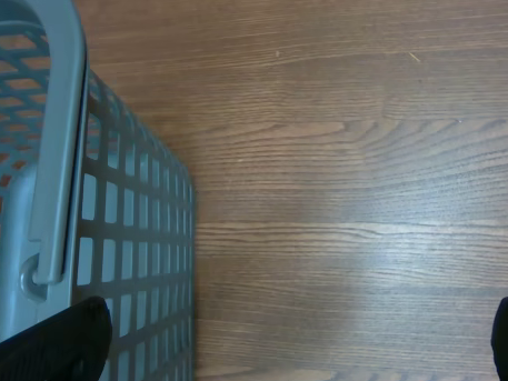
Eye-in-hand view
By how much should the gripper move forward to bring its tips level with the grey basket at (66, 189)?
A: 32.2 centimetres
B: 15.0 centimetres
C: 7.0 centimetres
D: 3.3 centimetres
C

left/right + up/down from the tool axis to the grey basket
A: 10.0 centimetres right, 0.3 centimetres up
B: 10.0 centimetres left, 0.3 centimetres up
B

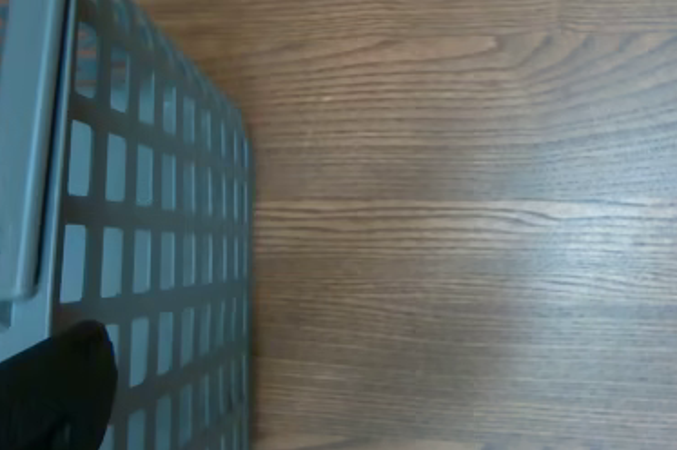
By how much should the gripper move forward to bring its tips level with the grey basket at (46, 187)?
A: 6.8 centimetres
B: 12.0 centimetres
A

